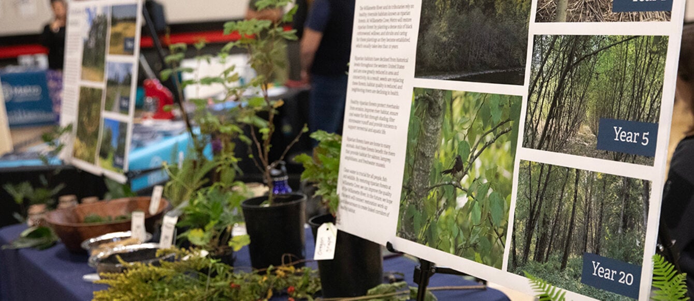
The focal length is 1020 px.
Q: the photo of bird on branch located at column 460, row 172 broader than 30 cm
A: Nope.
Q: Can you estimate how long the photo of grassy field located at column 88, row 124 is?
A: Roughly 22 cm.
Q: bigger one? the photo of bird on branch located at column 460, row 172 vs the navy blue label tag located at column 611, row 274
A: The photo of bird on branch.
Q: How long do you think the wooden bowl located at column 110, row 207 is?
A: Roughly 30 cm.
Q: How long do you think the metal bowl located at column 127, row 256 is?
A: Roughly 19 cm.
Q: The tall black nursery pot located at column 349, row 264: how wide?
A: Roughly 18 cm.
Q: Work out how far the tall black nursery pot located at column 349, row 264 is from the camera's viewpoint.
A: Roughly 199 cm.
